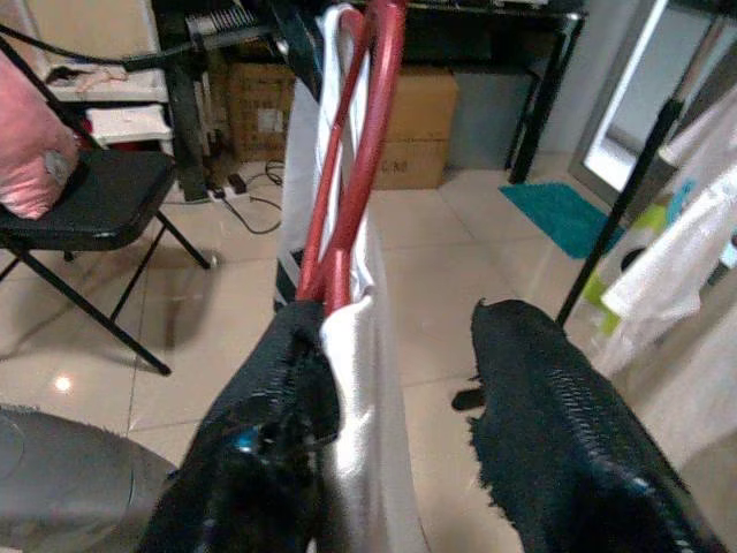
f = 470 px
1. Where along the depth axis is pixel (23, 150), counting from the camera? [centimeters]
85.6
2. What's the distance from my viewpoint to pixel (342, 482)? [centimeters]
6.8
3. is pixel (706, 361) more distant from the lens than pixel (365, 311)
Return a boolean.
True
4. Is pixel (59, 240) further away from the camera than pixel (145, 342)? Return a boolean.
False
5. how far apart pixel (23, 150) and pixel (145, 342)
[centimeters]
51.1
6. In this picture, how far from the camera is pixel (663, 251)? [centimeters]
59.3
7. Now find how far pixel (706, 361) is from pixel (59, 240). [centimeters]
110.9
